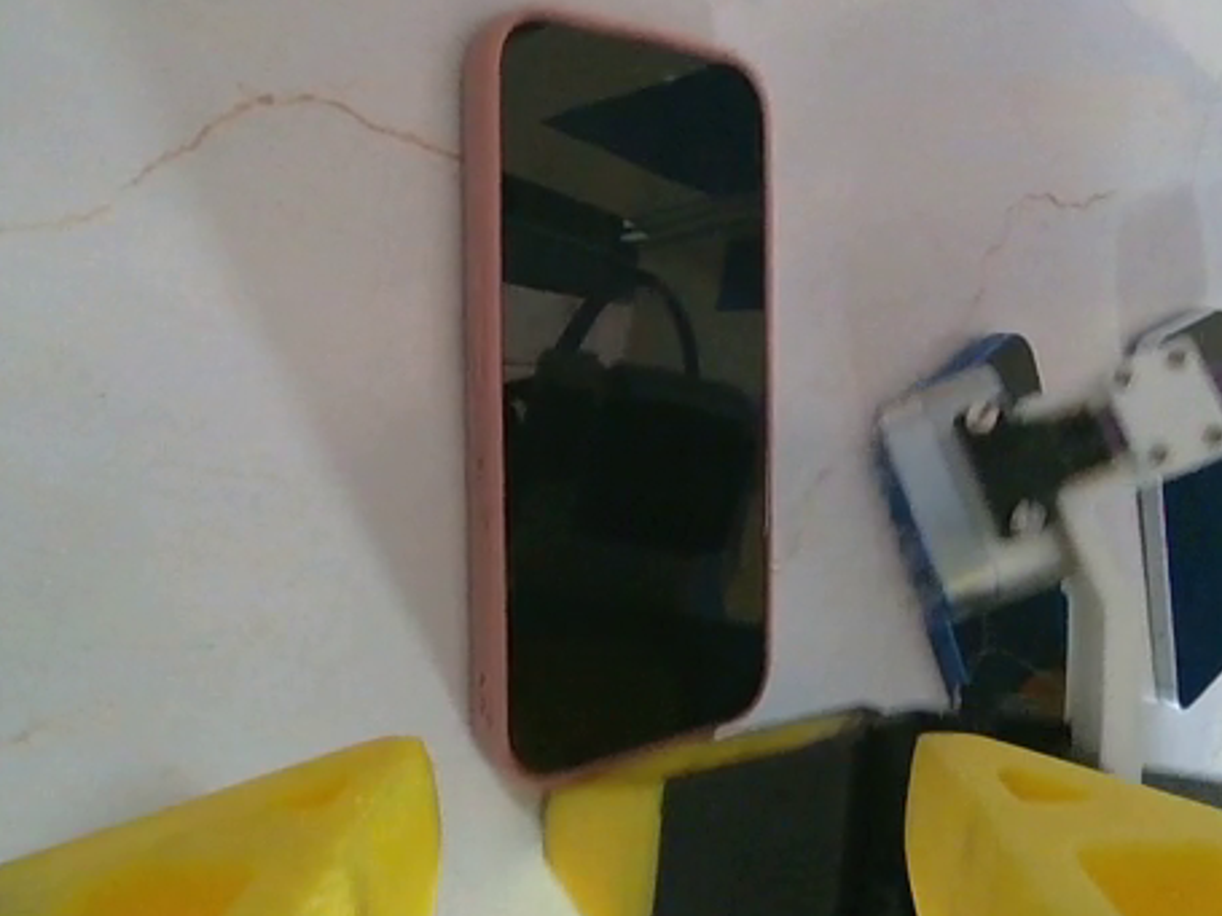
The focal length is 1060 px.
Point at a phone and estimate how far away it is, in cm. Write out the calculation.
Position in the image: (613, 141)
Edges: (614, 24), (622, 755)
Size in pixels = √((622 - 614)² + (755 - 24)²) = 731 px
Real size ≈ 14.8 cm
Depth = focal length × real size / size in pixels = 1060 × 14.8 / 731 = 21.5 cm
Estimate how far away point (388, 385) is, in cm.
19.1
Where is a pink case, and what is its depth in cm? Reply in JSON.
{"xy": [482, 135], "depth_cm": 19.5}
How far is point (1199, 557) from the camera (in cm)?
40.3
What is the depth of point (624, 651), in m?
0.217
